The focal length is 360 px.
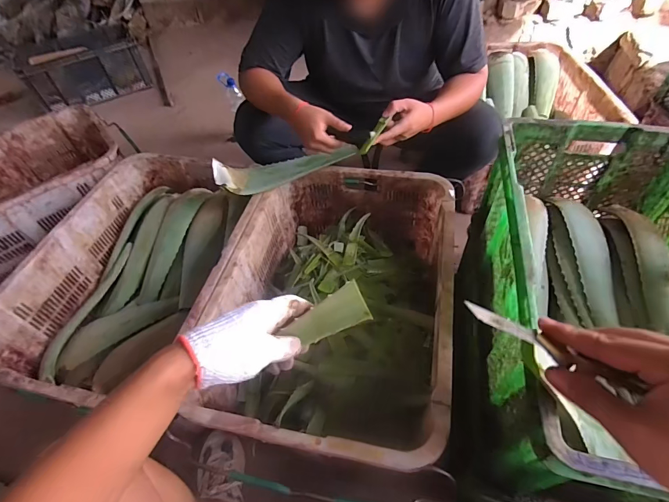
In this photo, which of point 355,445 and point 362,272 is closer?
point 355,445

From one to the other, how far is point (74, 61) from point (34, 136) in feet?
3.479

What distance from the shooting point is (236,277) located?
803 millimetres

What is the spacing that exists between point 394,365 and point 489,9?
6.770 feet

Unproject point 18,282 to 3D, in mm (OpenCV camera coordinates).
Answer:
(-730, 73, 842)

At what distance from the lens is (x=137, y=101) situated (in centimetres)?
201.5

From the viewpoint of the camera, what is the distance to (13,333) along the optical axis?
0.826 metres

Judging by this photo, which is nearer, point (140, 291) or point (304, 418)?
point (304, 418)

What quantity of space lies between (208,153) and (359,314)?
1.517 metres

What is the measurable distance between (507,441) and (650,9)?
2245 millimetres

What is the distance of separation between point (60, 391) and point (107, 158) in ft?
2.407

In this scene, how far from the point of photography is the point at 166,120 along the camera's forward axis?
6.257 ft

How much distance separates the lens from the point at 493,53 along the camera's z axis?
5.102 feet

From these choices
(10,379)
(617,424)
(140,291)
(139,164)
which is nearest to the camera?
(617,424)

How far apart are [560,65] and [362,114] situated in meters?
0.971

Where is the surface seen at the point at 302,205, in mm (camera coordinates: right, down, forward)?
(-99, -138, 1114)

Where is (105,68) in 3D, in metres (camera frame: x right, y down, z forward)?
(-1.396, -1.116, 2.225)

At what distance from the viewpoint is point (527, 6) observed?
184.0 centimetres

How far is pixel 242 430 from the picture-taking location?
583 millimetres

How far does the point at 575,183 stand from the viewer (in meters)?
0.844

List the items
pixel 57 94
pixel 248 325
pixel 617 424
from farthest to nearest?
pixel 57 94, pixel 248 325, pixel 617 424

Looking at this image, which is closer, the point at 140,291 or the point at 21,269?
the point at 21,269

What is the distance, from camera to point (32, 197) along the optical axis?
1.086 meters
